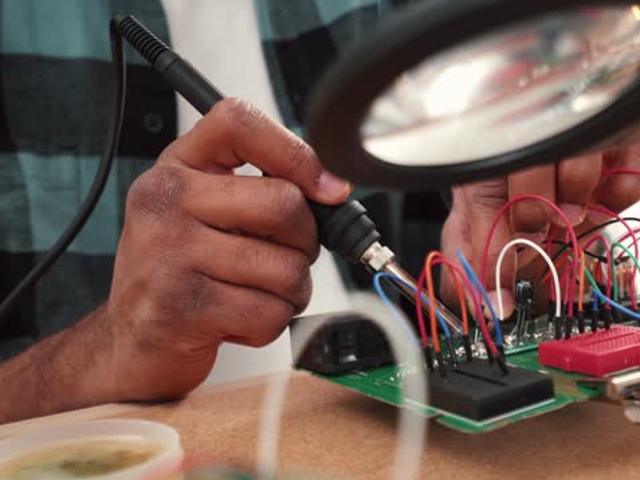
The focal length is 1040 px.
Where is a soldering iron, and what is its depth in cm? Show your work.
Pixel: (329, 220)
Opposite edges: (117, 19), (458, 333)
Size in pixels = √((458 - 117)² + (333 - 19)²) = 464 px
Real size ≈ 20.0 cm
Distance = focal length · real size / size in pixels = 1040 · 20.0 / 464 = 44.8 cm
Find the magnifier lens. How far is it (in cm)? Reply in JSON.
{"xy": [514, 86], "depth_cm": 25.9}
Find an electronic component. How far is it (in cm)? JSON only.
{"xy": [608, 350], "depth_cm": 40.8}
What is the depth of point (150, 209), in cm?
48.9
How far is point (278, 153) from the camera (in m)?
0.45
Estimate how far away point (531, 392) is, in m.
0.37
